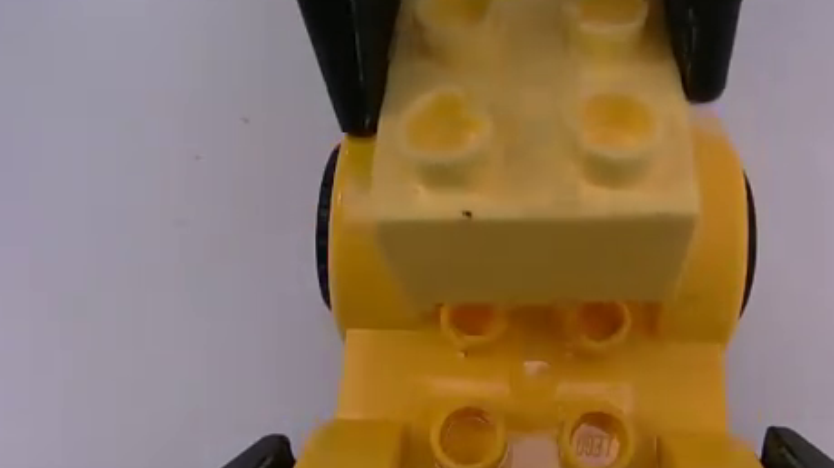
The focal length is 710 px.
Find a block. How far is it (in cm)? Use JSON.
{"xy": [535, 169], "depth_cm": 7.2}
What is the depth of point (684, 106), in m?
0.076
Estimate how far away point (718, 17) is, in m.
0.072
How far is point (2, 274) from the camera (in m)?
0.119
